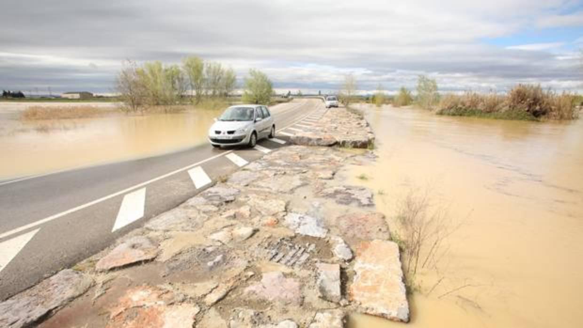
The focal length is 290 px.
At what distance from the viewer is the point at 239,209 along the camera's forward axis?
18.0 feet

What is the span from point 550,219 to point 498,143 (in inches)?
432

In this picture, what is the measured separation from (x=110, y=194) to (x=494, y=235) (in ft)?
24.2

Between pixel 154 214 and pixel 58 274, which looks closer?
pixel 58 274

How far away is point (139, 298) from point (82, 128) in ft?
69.0

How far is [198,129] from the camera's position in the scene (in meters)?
19.0

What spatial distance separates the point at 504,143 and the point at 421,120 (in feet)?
42.8

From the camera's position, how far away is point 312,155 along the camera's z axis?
10703 mm

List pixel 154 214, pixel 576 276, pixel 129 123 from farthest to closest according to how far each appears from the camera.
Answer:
pixel 129 123
pixel 154 214
pixel 576 276

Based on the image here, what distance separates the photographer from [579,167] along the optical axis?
9961mm

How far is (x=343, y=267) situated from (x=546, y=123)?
1158 inches

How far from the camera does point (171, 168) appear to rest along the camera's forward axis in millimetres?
8727

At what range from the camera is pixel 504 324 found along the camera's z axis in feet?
9.54

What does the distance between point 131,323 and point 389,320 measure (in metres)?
2.44

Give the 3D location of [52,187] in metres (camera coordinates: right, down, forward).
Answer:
(-5.65, 0.55, 6.95)

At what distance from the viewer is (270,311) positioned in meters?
2.88

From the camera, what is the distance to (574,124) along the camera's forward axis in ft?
75.4

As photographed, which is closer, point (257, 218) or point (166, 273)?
point (166, 273)

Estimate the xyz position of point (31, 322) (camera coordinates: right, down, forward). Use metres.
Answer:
(-2.41, 1.47, 2.72)

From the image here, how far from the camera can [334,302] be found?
3033 mm

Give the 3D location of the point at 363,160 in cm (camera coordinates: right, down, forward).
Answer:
(246, -14, 1007)

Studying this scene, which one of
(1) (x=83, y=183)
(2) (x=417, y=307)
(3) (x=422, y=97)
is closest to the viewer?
(2) (x=417, y=307)

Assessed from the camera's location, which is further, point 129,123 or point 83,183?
point 129,123
